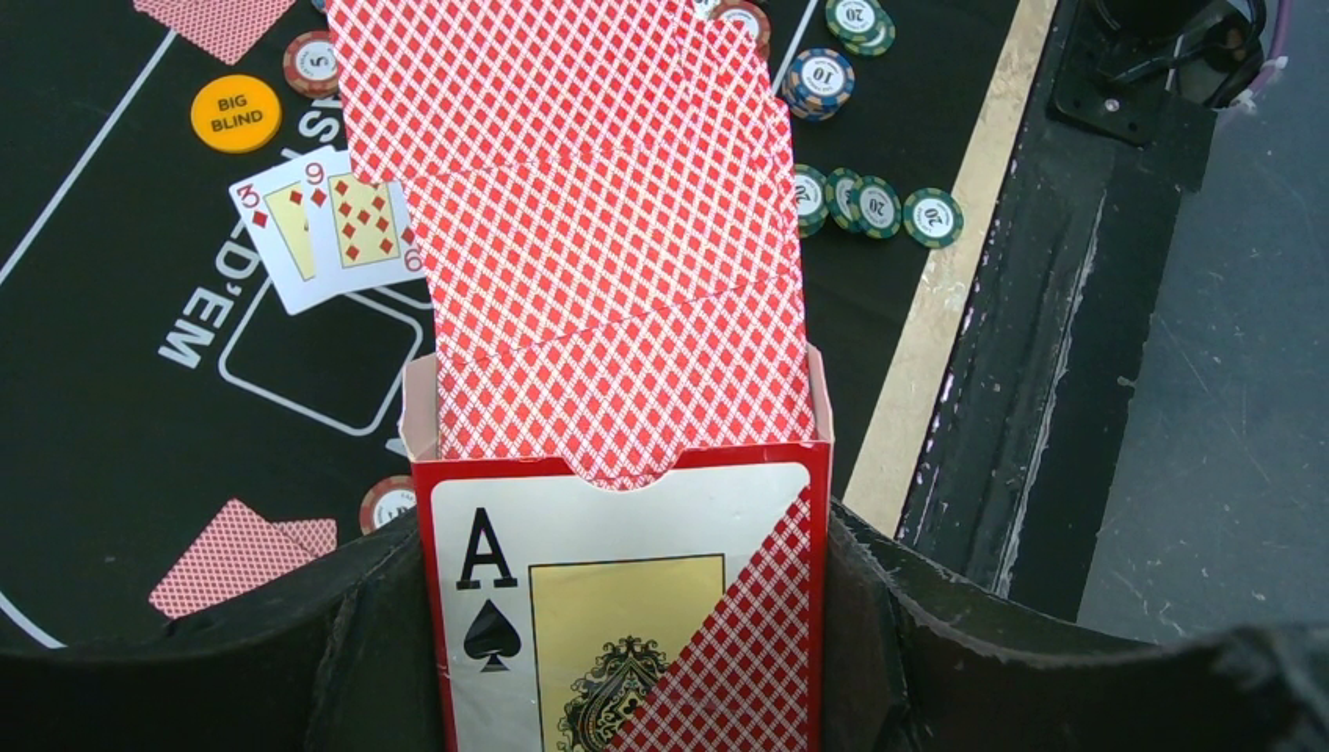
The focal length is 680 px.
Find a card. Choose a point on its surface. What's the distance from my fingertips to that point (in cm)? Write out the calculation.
Where the fingertips would meet: pixel (638, 492), depth ≈ 14.8 cm
Card: pixel (588, 572), depth ≈ 10.5 cm
Ahead = object depth − fingertip depth = 10.5 − 14.8 = -4.3 cm
Right of the fingertips ≈ -0.6 cm
Down from the fingertips ≈ 0.5 cm
Distance = √(ahead² + right² + down²) = √((-4.3)² + (-0.6)² + 0.5²) = 4.4 cm
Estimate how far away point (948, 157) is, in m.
0.435
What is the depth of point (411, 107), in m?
0.116
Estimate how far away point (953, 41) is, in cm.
45.3
